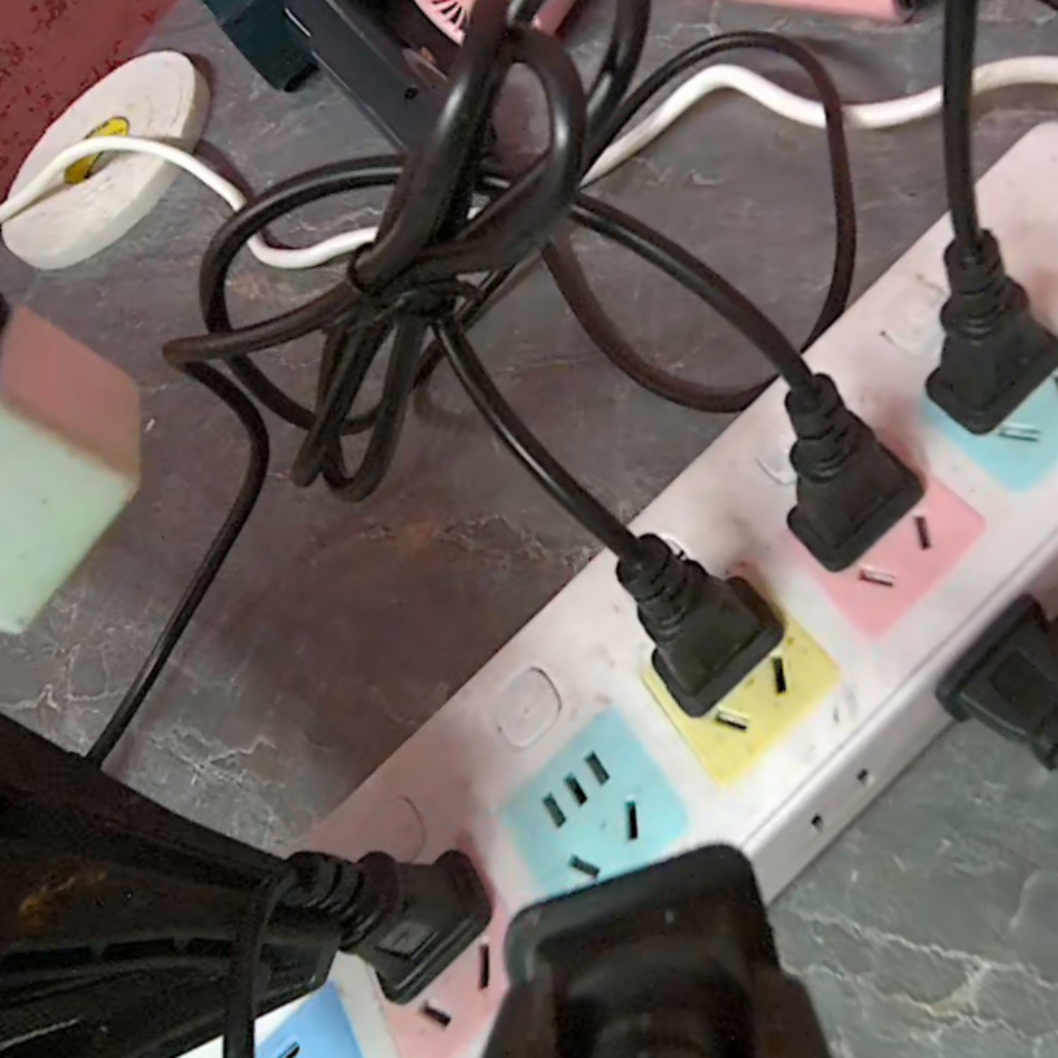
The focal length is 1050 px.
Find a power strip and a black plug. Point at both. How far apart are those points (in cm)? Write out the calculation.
Power strip: at (556, 770), depth ≈ 23.2 cm
Black plug: at (711, 628), depth ≈ 22.1 cm
Offset across the image ≈ 4.6 cm
Depth offset = 23.2 - 22.1 = 1.1 cm
Straight-line distance = √(offset across the image² + depth offset²) = √(4.6² + 1.1²) = 4.7 cm
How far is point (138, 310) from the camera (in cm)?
45.4
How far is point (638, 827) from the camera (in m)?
0.218
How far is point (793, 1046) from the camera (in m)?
0.083
